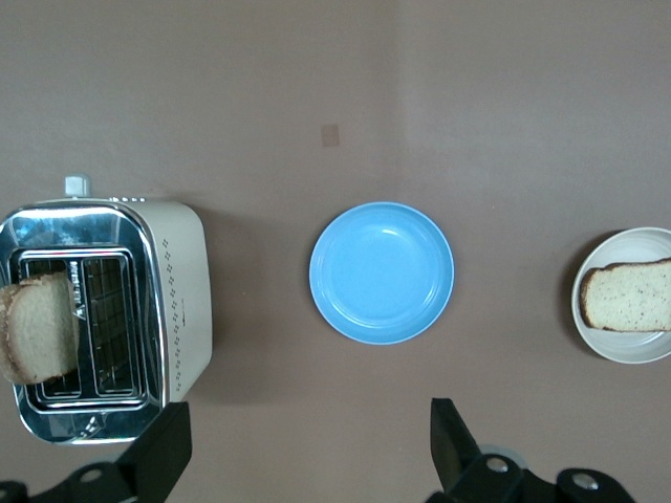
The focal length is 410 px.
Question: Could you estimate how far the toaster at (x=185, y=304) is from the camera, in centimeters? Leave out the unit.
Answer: 45.4

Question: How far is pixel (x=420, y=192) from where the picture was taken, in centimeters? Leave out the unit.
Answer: 56.2

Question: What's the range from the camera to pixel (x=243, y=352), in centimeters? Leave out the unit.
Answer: 58.6

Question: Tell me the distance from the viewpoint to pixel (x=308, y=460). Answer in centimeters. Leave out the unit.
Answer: 61.2

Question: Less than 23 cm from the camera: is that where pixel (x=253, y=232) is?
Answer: No.

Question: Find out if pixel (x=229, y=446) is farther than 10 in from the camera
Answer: Yes.

